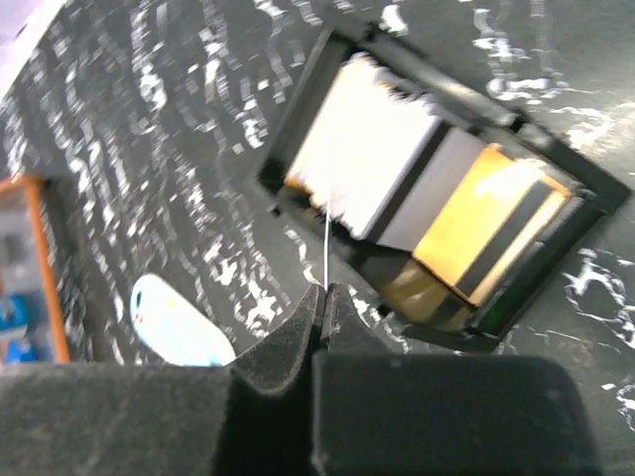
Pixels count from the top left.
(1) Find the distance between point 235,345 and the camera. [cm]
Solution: 41.3 cm
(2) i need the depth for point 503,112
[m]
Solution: 0.186 m
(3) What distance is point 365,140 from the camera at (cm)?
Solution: 25.4 cm
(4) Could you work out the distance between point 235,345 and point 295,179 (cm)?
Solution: 20.1 cm
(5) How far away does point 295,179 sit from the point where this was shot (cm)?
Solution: 28.4 cm
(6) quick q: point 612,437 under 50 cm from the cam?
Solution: yes
